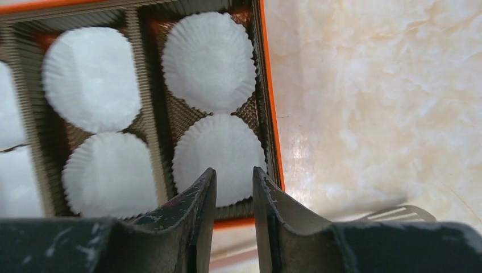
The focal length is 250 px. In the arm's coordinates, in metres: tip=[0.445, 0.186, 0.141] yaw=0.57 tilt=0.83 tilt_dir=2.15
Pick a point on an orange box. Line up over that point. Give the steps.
Orange box: at (30, 12)
Going straight down, the gripper lands at: (237, 154)
Offset right in the image ~ -0.169 m
Offset up in the image ~ 0.120 m
Image right, in the arm's axes = (cos(yaw), sin(yaw)) = (cos(0.57), sin(0.57)) = (0.842, 0.540)
Image up, in the arm's axes = (-sin(yaw), cos(yaw)) = (-0.540, 0.842)
Move = offset right * image right + offset up * image up = -0.169 * (0.842, 0.540) + 0.120 * (-0.540, 0.842) = (-0.207, 0.010) m
Goal = tip + move = (0.445, 0.186) + (-0.207, 0.010) = (0.238, 0.196) m
Distance to move = sqrt((-0.207)**2 + 0.010**2) = 0.207 m
Lined up before the move (within 0.02 m)? 0.207 >= 0.02, so no
